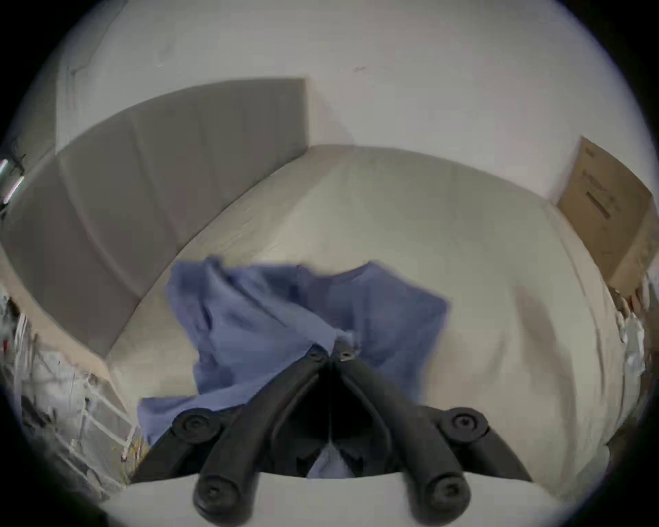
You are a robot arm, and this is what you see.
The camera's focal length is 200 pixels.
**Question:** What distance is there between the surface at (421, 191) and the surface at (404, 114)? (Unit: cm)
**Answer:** Approximately 50.7 cm.

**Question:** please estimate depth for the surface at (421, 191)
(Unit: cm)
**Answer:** Approximately 49.1 cm.

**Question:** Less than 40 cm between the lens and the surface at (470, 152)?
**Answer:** No.

